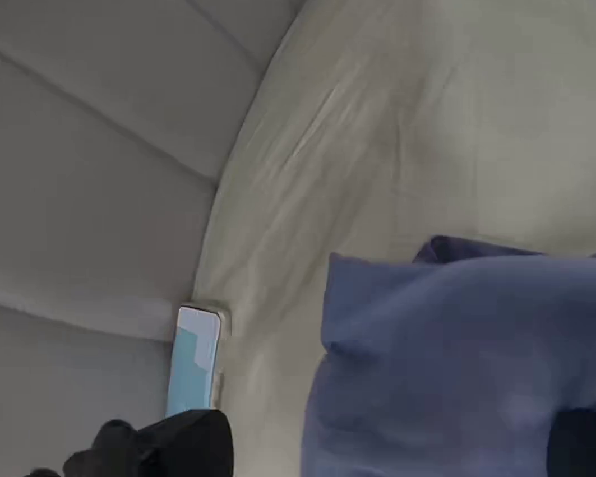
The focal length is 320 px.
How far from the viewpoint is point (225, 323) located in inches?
9.09

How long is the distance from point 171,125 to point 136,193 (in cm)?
7.0

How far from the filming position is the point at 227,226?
0.918 feet

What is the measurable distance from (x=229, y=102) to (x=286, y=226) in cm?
18.1

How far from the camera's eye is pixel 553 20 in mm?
138

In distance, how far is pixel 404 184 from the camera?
171mm

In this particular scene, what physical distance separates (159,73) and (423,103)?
0.768 ft

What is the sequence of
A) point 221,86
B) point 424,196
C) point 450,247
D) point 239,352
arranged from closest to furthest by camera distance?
point 450,247, point 424,196, point 239,352, point 221,86

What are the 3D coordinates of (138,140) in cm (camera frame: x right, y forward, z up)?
(-14.0, 25.1, 8.3)

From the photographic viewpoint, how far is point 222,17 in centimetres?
31.1

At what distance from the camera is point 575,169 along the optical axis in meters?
0.108

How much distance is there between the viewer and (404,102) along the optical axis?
19.5cm

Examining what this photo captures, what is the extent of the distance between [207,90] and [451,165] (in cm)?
25.6

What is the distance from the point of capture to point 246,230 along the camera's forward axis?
0.256m

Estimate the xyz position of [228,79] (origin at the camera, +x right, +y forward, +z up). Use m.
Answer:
(-0.083, 0.322, 0.169)

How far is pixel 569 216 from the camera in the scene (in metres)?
0.104

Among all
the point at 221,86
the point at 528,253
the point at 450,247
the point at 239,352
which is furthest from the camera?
the point at 221,86

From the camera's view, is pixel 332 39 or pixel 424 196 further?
pixel 332 39

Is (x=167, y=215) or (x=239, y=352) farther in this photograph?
(x=167, y=215)

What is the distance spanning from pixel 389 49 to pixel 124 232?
257 millimetres

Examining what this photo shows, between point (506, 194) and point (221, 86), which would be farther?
point (221, 86)

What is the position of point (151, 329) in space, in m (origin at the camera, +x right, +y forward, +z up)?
(-0.127, 0.248, -0.071)

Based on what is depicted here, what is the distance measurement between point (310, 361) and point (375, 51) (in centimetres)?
24.7
